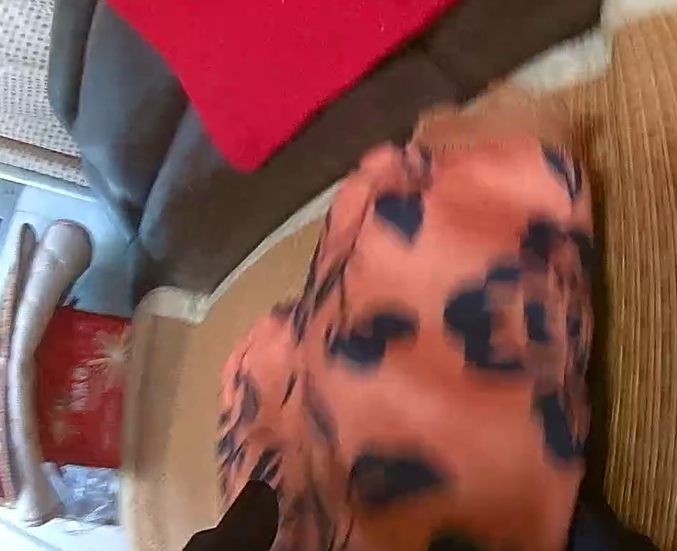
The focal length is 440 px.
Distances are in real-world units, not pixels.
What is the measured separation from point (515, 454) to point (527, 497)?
0.010m

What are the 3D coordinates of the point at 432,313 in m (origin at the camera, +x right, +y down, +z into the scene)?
(0.026, 0.010, 0.119)

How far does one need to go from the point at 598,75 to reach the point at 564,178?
0.063 m

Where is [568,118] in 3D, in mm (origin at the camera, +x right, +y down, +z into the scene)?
(79, -60, 136)

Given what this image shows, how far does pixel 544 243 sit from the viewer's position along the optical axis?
106mm

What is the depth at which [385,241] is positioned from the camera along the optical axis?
0.138 m

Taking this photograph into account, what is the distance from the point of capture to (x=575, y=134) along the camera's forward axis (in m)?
0.132

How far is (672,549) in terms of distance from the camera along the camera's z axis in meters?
0.063

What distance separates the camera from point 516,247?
0.108 m

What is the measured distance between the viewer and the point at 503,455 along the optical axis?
0.285 ft

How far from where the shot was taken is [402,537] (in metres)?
0.087

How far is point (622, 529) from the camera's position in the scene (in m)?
0.066

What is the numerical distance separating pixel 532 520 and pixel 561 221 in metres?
0.076

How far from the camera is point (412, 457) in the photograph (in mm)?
96

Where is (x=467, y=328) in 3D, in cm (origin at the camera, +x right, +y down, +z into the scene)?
(3.2, 1.3, 10.5)
